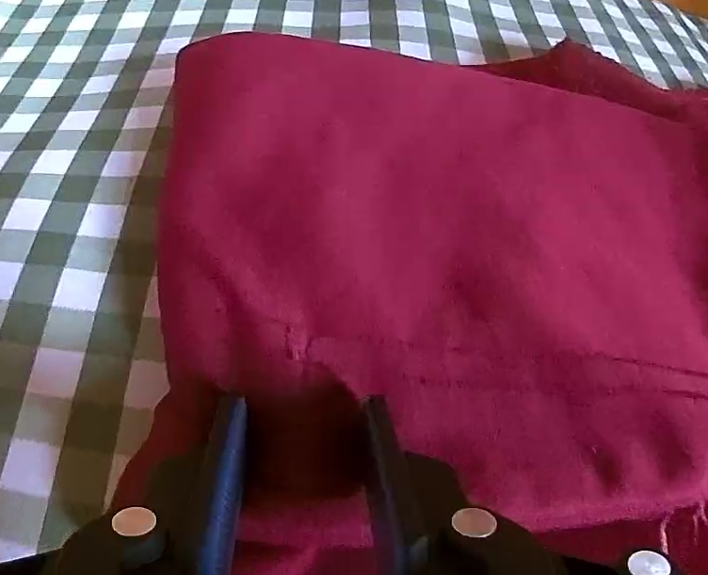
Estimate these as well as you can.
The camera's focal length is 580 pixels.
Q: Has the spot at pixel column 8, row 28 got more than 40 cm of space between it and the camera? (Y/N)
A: N.
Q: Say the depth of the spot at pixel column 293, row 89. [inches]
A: 7.2 in.
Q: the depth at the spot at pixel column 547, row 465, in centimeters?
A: 12.4 cm.
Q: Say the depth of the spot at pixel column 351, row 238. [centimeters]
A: 15.0 cm.
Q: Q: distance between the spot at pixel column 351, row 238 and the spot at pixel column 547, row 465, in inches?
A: 2.9 in.
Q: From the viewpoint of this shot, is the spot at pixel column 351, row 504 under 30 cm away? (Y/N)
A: Y.
